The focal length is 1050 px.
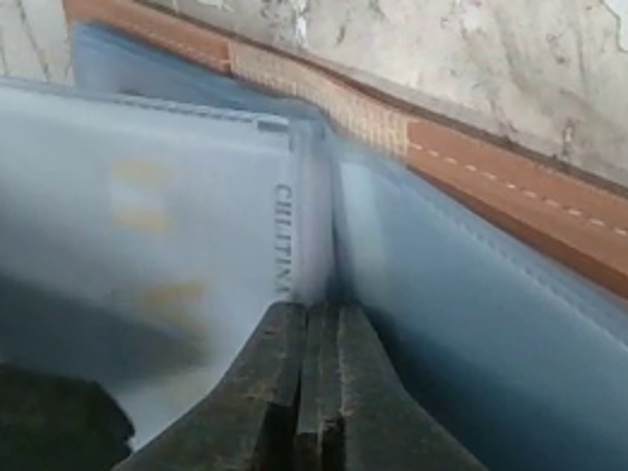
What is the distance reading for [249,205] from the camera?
142mm

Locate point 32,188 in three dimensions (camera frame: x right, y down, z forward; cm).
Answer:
(-4.1, -0.7, 15.5)

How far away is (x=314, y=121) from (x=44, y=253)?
0.161ft

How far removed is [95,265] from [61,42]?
8.0 cm

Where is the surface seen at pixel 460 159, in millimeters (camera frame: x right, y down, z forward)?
(17, -9, 120)

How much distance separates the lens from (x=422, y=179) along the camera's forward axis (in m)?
0.126

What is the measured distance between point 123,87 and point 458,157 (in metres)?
0.082

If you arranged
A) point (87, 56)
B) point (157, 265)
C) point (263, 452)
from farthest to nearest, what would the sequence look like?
point (87, 56)
point (157, 265)
point (263, 452)

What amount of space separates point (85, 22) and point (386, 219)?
9.0cm

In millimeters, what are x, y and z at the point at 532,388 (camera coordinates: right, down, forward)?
(24, 16, 112)

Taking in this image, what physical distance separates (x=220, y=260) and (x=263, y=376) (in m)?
0.037

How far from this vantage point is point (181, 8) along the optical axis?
17.1 centimetres

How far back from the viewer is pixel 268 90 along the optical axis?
15.2 centimetres

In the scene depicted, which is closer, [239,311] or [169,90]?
[239,311]

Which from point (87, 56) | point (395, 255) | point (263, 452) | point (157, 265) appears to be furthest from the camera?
point (87, 56)

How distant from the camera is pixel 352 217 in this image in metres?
0.137

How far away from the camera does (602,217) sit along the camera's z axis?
104 mm

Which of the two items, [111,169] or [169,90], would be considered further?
[169,90]

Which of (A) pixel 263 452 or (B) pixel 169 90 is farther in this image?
(B) pixel 169 90

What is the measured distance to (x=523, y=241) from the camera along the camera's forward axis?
11.4 cm

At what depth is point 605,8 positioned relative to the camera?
99mm

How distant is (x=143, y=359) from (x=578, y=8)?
0.287 feet

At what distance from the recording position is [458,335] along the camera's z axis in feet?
0.402
